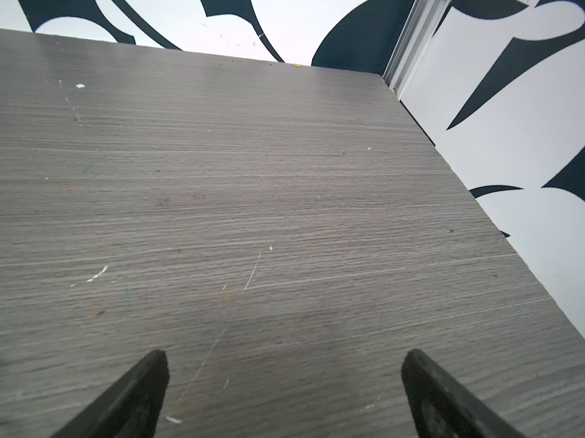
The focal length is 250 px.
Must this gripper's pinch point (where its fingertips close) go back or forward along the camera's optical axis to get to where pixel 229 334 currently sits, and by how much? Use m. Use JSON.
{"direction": "forward", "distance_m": 0.046}

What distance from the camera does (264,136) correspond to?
26.4 centimetres

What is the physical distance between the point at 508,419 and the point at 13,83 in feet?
1.543

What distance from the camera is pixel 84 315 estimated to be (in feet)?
0.431

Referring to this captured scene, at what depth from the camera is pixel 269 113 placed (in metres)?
0.292

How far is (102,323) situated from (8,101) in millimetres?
236

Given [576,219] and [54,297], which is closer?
[54,297]

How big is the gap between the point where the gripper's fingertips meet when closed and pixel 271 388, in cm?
4.9

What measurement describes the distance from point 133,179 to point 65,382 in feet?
0.431

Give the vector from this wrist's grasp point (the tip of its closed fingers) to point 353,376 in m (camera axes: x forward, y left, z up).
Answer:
(0.047, -0.038, -0.033)

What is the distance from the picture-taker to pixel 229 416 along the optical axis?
0.389ft

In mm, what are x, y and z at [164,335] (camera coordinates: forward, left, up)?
(134, 71, -60)

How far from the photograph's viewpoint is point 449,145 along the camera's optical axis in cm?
37.7

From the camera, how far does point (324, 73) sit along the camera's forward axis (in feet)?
1.272

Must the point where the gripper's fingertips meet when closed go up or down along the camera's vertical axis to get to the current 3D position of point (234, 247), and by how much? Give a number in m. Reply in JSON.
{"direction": "up", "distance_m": 0.032}

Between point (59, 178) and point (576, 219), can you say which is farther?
point (576, 219)

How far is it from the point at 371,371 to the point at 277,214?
0.120 metres

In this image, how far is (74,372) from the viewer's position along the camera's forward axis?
116mm

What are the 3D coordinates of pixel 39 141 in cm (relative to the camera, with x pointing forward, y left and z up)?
(19.8, 20.9, 6.1)

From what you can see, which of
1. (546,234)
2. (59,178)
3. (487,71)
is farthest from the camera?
(487,71)

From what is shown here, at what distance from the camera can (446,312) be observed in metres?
0.178

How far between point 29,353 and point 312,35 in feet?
1.500

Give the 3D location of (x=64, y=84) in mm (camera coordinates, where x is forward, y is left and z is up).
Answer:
(249, 235, 131)

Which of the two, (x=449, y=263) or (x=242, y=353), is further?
(x=449, y=263)

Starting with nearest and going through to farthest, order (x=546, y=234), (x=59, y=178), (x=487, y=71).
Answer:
1. (x=59, y=178)
2. (x=546, y=234)
3. (x=487, y=71)

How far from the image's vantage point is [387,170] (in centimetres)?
27.0

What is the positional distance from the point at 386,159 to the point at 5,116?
36.1 centimetres
